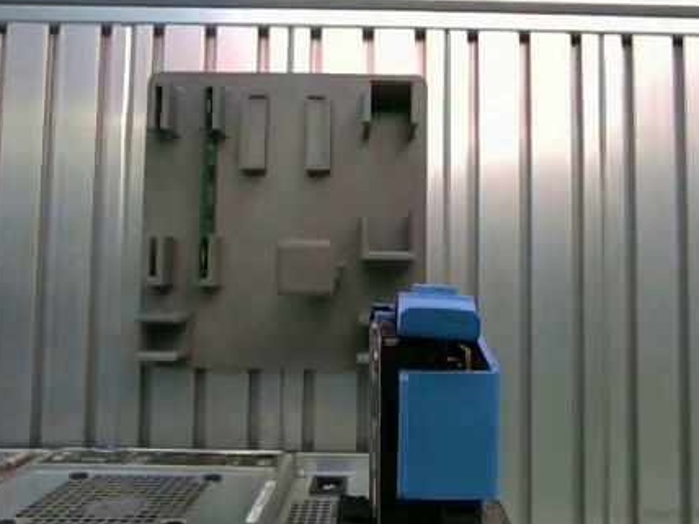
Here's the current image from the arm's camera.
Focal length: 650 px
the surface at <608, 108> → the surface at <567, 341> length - 17.9 cm
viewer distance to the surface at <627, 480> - 46.6 cm
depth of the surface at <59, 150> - 48.6 cm
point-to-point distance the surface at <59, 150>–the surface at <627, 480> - 48.6 cm
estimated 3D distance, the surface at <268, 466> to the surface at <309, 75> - 27.5 cm
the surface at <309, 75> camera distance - 47.5 cm
